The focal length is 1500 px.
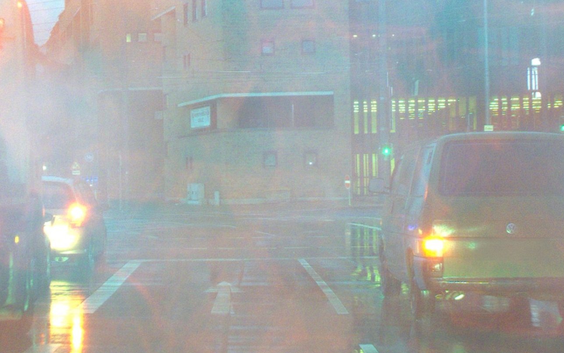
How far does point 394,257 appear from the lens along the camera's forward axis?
14379 millimetres

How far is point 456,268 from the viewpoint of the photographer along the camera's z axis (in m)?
14.4

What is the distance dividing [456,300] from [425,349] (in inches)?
22.8

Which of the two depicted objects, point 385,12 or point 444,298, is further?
point 385,12

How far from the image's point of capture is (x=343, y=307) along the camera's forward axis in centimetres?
1450

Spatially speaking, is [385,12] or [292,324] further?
[385,12]

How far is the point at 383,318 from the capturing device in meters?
14.7

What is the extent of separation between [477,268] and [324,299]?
150 centimetres

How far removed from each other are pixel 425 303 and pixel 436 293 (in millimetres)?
159

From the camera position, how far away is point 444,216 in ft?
47.5

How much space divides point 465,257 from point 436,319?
0.65 meters

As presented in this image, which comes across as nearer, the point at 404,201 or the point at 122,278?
the point at 404,201

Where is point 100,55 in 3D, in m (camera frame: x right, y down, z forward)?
(-1.12, -0.74, 9.25)

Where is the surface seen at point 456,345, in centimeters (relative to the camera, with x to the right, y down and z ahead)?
(168, 162, 1447)

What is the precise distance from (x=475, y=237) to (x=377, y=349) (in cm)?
199

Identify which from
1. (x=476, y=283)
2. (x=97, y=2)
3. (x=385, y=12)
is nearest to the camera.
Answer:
(x=97, y=2)

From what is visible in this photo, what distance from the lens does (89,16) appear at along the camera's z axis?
30.0 feet

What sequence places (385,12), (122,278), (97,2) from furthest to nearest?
(385,12) > (122,278) > (97,2)

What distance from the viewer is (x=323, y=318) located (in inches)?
568

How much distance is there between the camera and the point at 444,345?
14366mm

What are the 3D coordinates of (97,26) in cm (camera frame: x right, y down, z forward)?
(-115, -93, 941)

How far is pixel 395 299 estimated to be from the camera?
14470mm

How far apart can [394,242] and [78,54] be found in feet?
19.5
